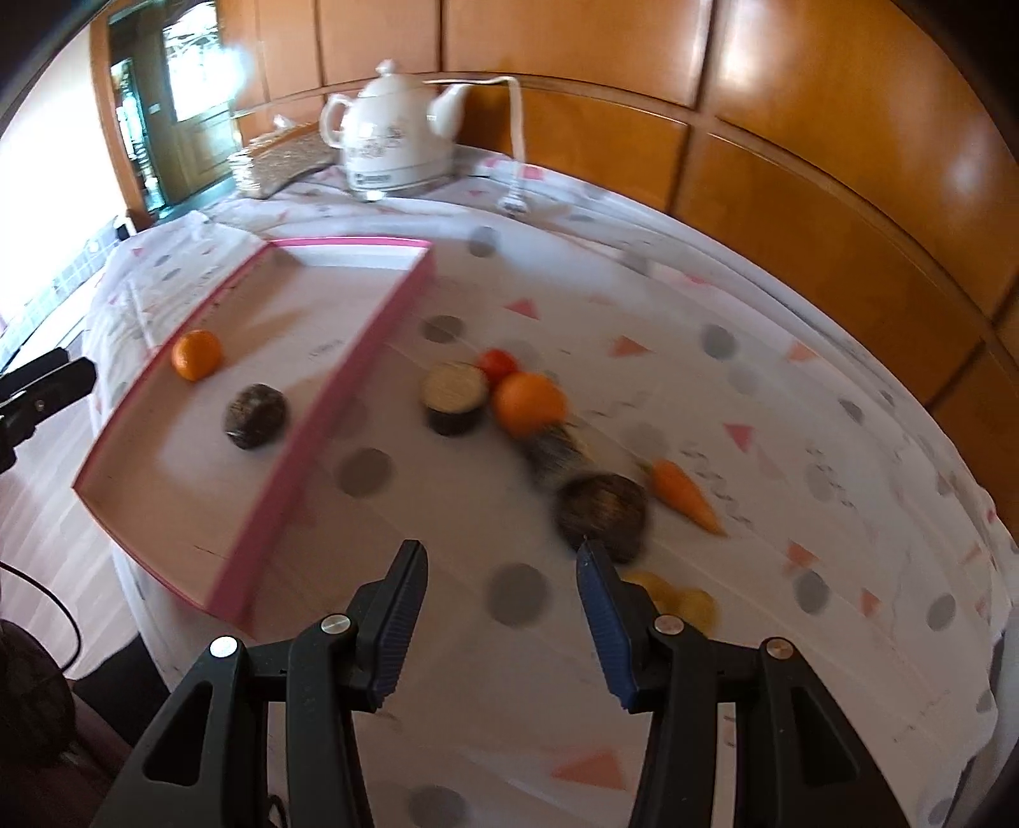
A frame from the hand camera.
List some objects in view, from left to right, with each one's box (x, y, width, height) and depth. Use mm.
- pink white tray: [74, 238, 360, 384], 271 mm
- orange fruit: [171, 330, 52, 52], 218 mm
- dark round object: [224, 383, 64, 67], 191 mm
- wicker basket: [229, 124, 107, 75], 441 mm
- white ceramic teapot: [320, 60, 149, 133], 344 mm
- dark round object: [422, 362, 66, 74], 206 mm
- red tomato: [476, 349, 44, 41], 222 mm
- orange fruit: [492, 373, 76, 66], 200 mm
- dark round object: [520, 424, 73, 68], 186 mm
- dark round object: [554, 473, 94, 91], 176 mm
- yellow potato: [622, 570, 57, 45], 160 mm
- orange carrot: [645, 459, 82, 77], 199 mm
- yellow potato: [673, 589, 45, 49], 156 mm

